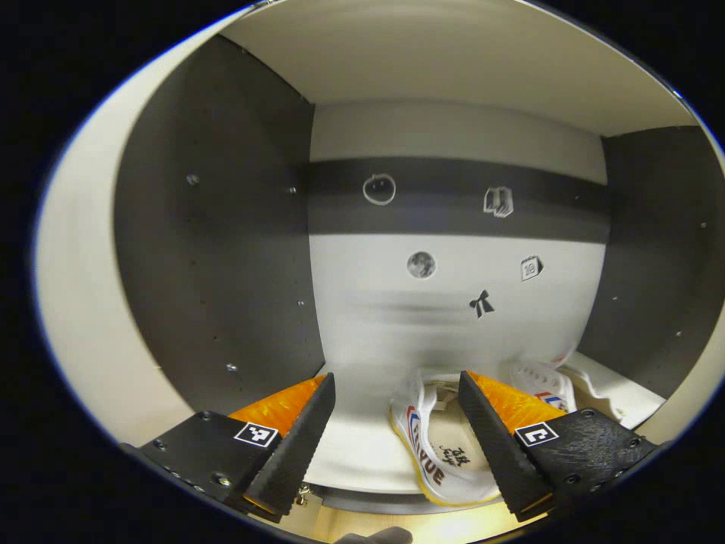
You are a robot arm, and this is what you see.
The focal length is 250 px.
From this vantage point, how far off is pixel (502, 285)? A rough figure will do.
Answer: 8 inches.
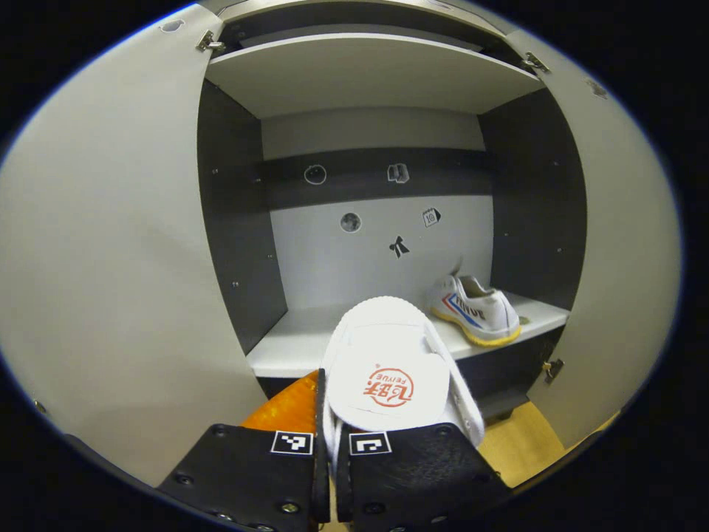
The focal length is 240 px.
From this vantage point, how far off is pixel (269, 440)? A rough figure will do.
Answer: 2 inches.
